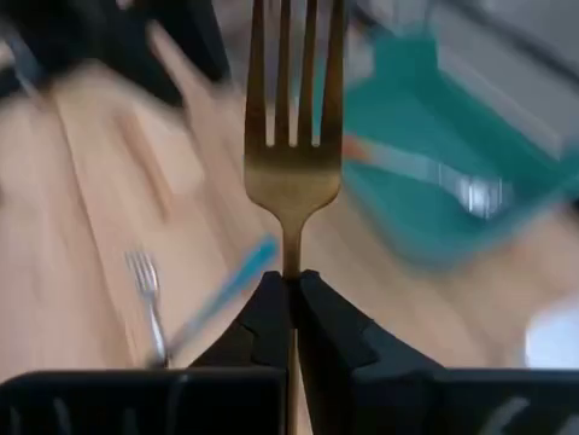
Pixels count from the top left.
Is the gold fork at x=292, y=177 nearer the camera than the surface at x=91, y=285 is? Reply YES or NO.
YES
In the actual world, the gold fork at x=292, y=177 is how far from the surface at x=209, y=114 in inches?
15.0 inches
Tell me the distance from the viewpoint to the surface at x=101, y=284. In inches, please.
14.3 inches
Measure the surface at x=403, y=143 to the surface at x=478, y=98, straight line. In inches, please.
2.9 inches
